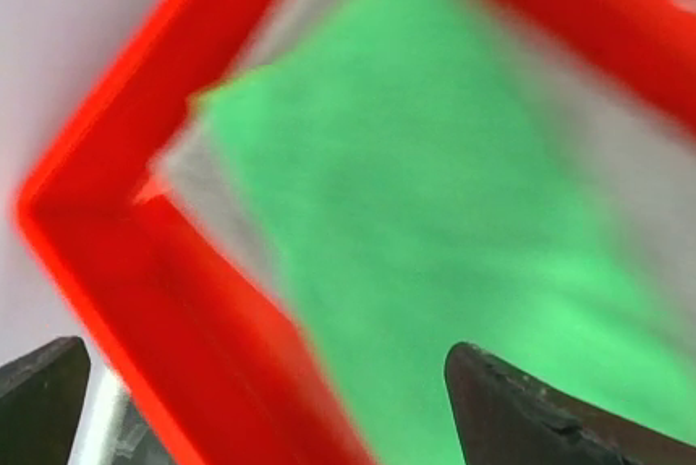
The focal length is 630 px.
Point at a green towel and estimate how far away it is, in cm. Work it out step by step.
Position in the image: (428, 219)
Endpoints: (326, 368), (593, 197)
Span in pixels = √((593 - 326)² + (368 - 197)²) = 317 px
Actual span ≈ 15.6 cm
Depth = focal length × actual span / span in pixels = 630 × 15.6 / 317 = 31.0 cm
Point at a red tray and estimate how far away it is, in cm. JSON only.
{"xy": [219, 370], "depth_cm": 37.3}
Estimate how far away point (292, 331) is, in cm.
37.0
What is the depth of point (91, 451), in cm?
43.5
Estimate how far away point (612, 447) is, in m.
0.08
